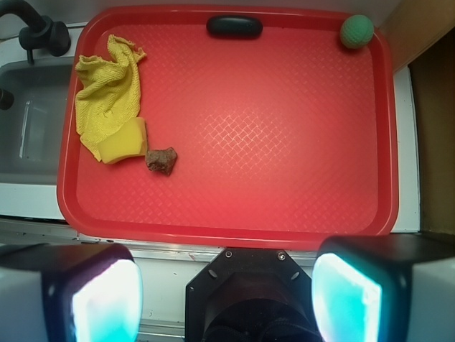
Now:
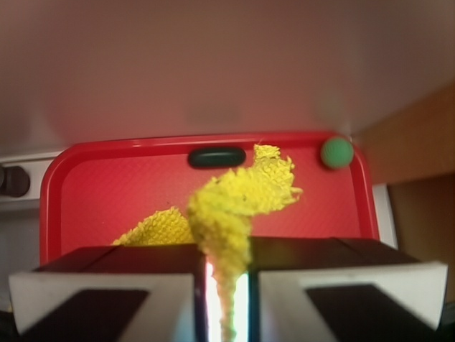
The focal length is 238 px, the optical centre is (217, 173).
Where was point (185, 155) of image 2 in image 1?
[205, 23]
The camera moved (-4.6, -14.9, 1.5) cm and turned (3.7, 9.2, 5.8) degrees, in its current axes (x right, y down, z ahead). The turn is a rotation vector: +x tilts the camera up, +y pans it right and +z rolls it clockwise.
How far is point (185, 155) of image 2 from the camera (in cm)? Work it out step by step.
Match in image 1: (205, 23)
Lens distortion: too large to triangulate
Depth by eye ≈ 28.7 cm
